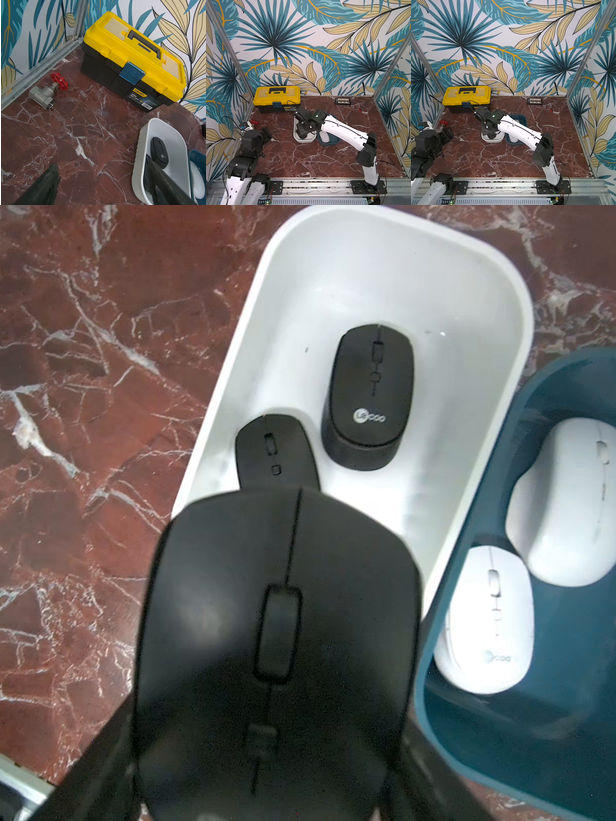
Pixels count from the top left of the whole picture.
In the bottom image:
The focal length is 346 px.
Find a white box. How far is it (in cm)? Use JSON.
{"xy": [385, 268], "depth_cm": 23.4}
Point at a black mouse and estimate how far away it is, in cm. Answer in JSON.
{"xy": [277, 622], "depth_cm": 6.4}
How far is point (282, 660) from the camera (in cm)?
6.4
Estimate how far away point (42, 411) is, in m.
0.295
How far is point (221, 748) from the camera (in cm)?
6.8
